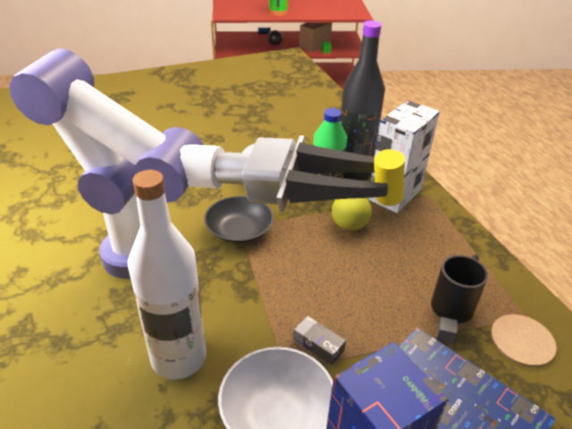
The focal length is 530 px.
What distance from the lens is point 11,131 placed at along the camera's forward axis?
1.169 m

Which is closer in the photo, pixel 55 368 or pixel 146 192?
pixel 146 192

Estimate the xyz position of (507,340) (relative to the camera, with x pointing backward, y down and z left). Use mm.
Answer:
(-763, 181, -317)

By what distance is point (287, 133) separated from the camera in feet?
3.913

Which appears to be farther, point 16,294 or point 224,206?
point 224,206

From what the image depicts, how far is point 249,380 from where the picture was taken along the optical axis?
695 millimetres

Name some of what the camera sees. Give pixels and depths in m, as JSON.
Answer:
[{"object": "coaster", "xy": [523, 340], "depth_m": 0.765}, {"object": "bowl", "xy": [238, 219], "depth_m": 0.953}, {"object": "bottle", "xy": [165, 285], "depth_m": 0.592}]

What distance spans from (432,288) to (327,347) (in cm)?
22.2

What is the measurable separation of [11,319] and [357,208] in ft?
1.836

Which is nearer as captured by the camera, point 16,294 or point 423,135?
point 16,294

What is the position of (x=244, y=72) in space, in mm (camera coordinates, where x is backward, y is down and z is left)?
(-1426, -379, 111)

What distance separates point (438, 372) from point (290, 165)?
0.339 m

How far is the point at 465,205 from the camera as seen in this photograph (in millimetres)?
2184

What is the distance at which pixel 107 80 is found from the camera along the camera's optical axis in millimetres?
1369

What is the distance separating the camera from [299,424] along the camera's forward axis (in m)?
0.659

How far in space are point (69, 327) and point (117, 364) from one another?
0.103 metres

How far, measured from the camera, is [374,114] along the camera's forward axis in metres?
0.969

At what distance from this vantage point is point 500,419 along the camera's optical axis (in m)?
0.663
